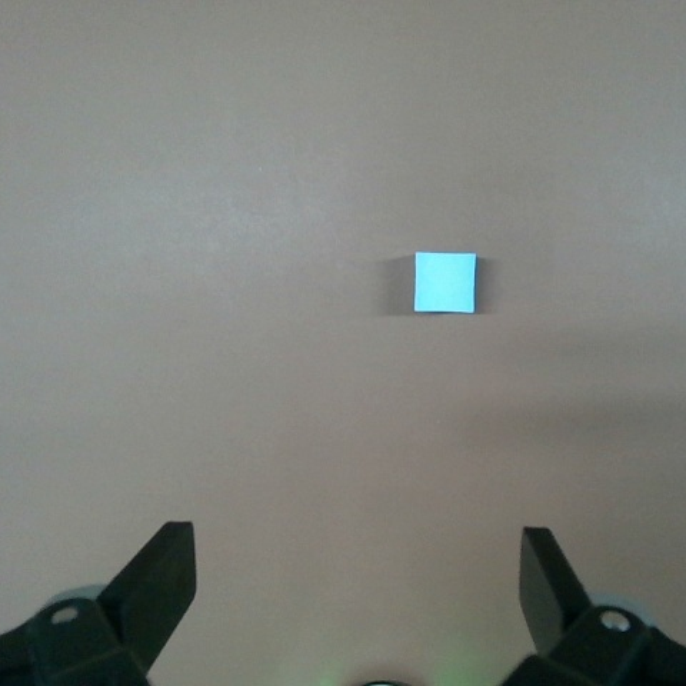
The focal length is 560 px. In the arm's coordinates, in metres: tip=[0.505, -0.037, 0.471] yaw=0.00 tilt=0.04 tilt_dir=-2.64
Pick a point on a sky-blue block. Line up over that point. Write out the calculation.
Sky-blue block: pixel (443, 275)
Where the gripper would land: (399, 359)
Error right in the image ≈ 0.049 m
Error up in the image ≈ 0.093 m
Image right, in the arm's axes = (cos(yaw), sin(yaw)) = (cos(0.00), sin(0.00)) = (1.000, 0.000)
Image up, in the arm's axes = (-sin(yaw), cos(yaw)) = (0.000, 1.000)
Move = error right × image right + error up × image up = 0.049 × (1.000, 0.000) + 0.093 × (0.000, 1.000) = (0.049, 0.093) m
New position = tip + move = (0.505, -0.037) + (0.049, 0.093) = (0.554, 0.056) m
Length of the move = √(0.049² + 0.093²) = 0.105 m
Lined up to begin with (within 0.02 m)? 0.105 ≥ 0.02, so no
